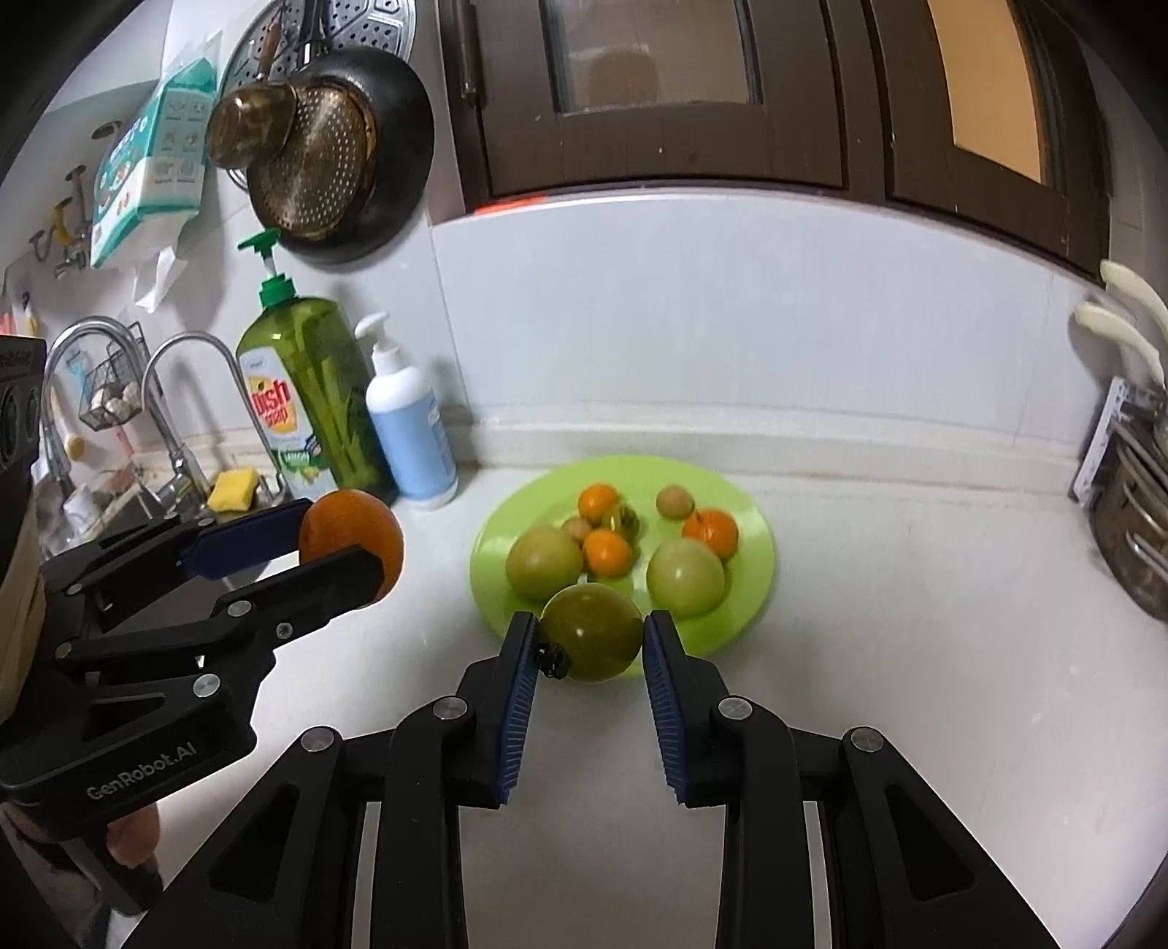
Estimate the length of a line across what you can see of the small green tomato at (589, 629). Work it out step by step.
Real span ≈ 2.7 cm
Edge pixels: (584, 681), (595, 584)
Apparent span = √((595 − 584)² + (681 − 584)²) = 98 px
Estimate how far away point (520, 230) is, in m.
0.32
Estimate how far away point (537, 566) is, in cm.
28.4
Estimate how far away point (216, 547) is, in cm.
11.7
